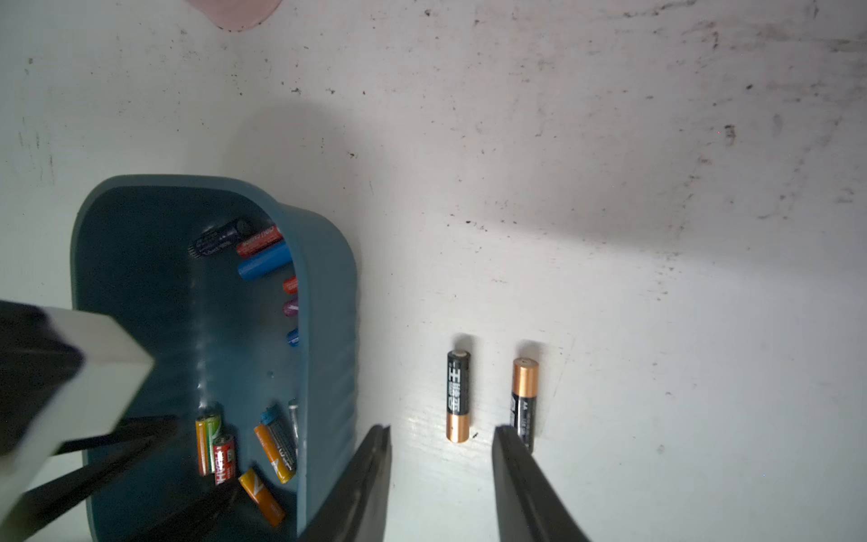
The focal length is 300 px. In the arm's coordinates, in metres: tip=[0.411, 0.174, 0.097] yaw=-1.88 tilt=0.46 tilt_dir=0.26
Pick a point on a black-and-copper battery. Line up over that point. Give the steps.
Black-and-copper battery: at (459, 356)
Spot straight below the gripper: (475, 349)
Gap right in the image ≈ -0.008 m
Gap up in the image ≈ -0.001 m
Image right, in the arm's axes = (cos(yaw), sin(yaw)) = (cos(-1.88), sin(-1.88)) = (-0.304, -0.953)
Image up, in the arm's axes = (-sin(yaw), cos(yaw)) = (0.953, -0.304)
Move = gap right * image right + gap up * image up = -0.008 * (-0.304, -0.953) + (-0.001) * (0.953, -0.304) = (0.001, 0.008) m
Target = tip + move = (0.411, 0.174) + (0.001, 0.008) = (0.412, 0.182) m
Distance to move = sqrt(0.001^2 + 0.008^2) = 0.008 m
Lined up before the move (within 0.02 m)? 0.008 < 0.02, so yes
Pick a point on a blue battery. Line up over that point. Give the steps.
Blue battery: at (272, 258)
Spot straight below the gripper: (475, 349)
Gap right in the image ≈ -0.131 m
Gap up in the image ≈ 0.048 m
Image right, in the arm's axes = (cos(yaw), sin(yaw)) = (cos(-1.88), sin(-1.88)) = (-0.304, -0.953)
Image up, in the arm's axes = (-sin(yaw), cos(yaw)) = (0.953, -0.304)
Move = gap right * image right + gap up * image up = -0.131 * (-0.304, -0.953) + 0.048 * (0.953, -0.304) = (0.086, 0.110) m
Target = tip + move = (0.411, 0.174) + (0.086, 0.110) = (0.497, 0.284) m
Distance to move = sqrt(0.086^2 + 0.110^2) = 0.140 m
Lined up before the move (within 0.02 m)? 0.140 >= 0.02, so no
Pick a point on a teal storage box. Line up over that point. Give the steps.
Teal storage box: at (209, 322)
Spot straight below the gripper: (475, 349)
Gap right in the image ≈ -0.202 m
Gap up in the image ≈ 0.002 m
Image right, in the arm's axes = (cos(yaw), sin(yaw)) = (cos(-1.88), sin(-1.88)) = (-0.304, -0.953)
Image up, in the arm's axes = (-sin(yaw), cos(yaw)) = (0.953, -0.304)
Move = gap right * image right + gap up * image up = -0.202 * (-0.304, -0.953) + 0.002 * (0.953, -0.304) = (0.063, 0.192) m
Target = tip + move = (0.411, 0.174) + (0.063, 0.192) = (0.474, 0.366) m
Distance to move = sqrt(0.063^2 + 0.192^2) = 0.202 m
Lined up before the move (within 0.02 m)? 0.202 >= 0.02, so no
